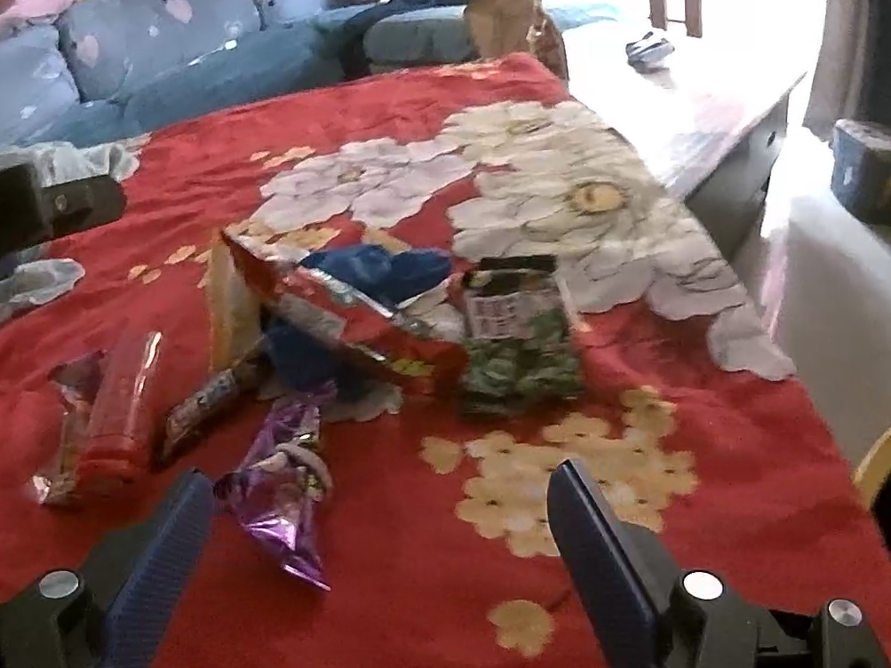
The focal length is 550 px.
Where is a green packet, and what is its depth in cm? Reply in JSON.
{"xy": [520, 345], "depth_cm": 22.3}
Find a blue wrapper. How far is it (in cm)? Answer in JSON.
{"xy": [373, 274], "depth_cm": 23.1}
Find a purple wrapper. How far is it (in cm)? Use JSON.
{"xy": [284, 496], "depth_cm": 17.8}
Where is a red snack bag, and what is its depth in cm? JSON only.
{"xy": [346, 318], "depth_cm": 21.2}
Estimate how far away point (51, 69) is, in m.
1.94
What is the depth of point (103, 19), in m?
2.00
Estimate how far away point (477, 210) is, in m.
0.33
